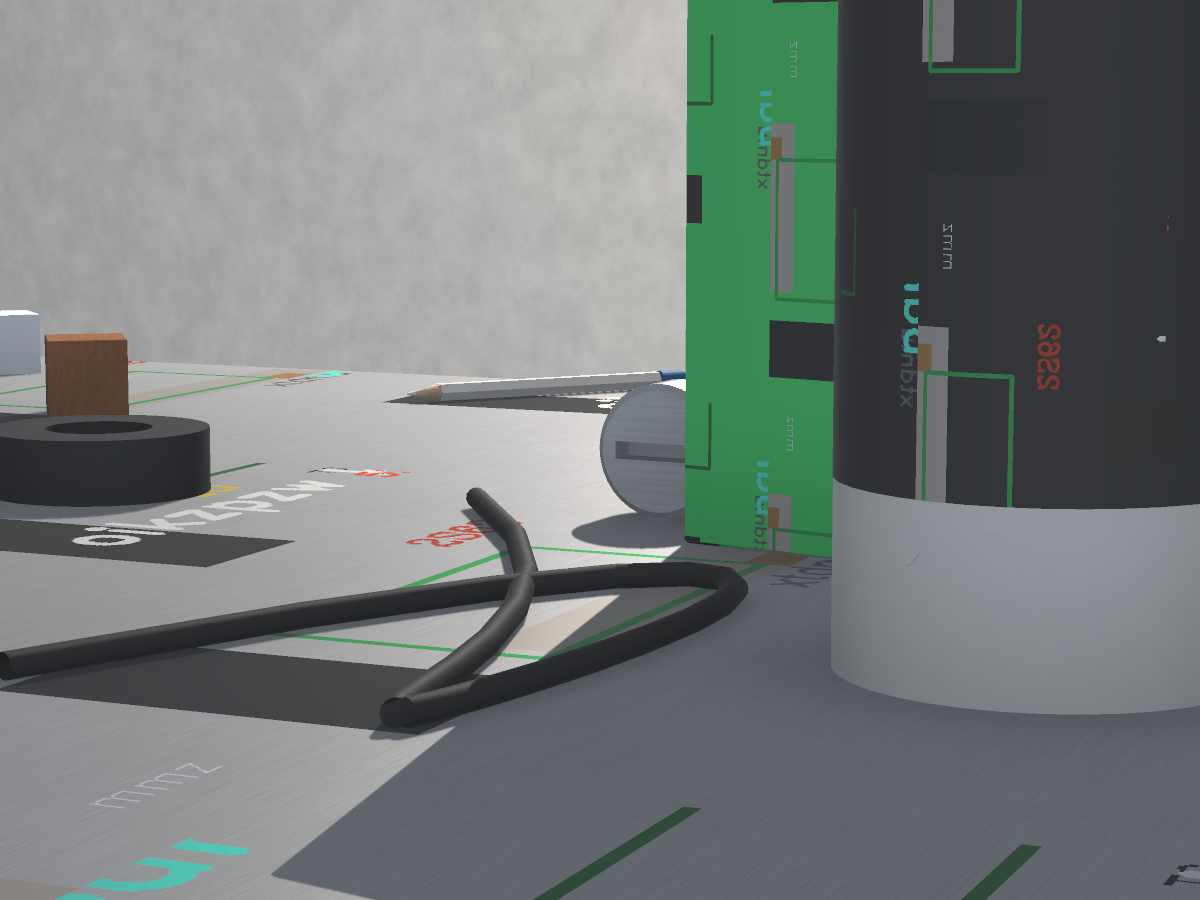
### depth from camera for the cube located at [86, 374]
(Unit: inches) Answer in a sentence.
Looking through the camera, the cube located at [86, 374] is about 39.9 inches away.

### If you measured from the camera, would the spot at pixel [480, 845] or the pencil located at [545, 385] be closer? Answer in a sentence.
The nearer to the camera, of the spot at pixel [480, 845] and the pencil located at [545, 385], is the spot at pixel [480, 845].

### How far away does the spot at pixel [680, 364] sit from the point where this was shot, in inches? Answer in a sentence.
From the viewpoint of this photo, the spot at pixel [680, 364] is 150.7 inches away.

